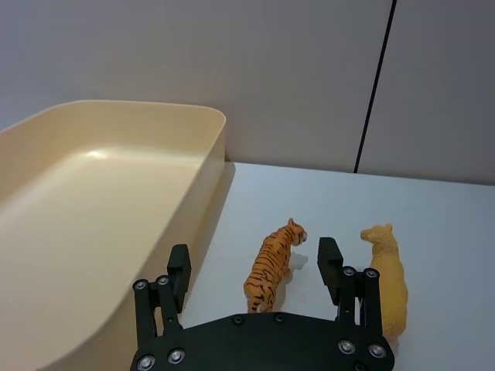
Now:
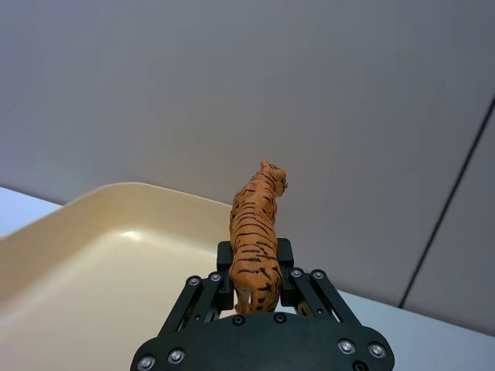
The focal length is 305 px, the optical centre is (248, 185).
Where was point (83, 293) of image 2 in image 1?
[56, 204]
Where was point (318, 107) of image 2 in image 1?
out of view
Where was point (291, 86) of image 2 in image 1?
out of view
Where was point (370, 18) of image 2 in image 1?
out of view
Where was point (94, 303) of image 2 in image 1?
[69, 210]
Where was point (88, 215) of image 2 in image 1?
[45, 137]
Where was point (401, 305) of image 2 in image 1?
[355, 171]
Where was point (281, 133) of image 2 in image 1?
[214, 17]
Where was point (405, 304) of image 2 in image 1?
[359, 169]
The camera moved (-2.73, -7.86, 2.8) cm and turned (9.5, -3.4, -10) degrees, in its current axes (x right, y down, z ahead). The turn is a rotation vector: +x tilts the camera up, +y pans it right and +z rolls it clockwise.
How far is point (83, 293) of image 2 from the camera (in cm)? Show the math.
In image 1: (56, 204)
Lens distortion: small
With the camera's turn undone = (56, 204) rotated by (-9.5, 3.4, 10) degrees = (73, 222)
Parallax in y = 222 - 293 = -71 px
Pixels from centre = 222 - 185 = 37 px
Depth = (focal length * move down - pixels from centre * move ahead) / parallax = (305 * (-7.86) - 37 * 2.8) / (-71) = (-2397.3 - 103.6) / (-71) = -2500.9 / (-71) = 35.2 cm
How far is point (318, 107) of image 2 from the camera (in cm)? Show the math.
In image 1: out of view, so can't triangulate
Depth by eye ~ 33.9 cm
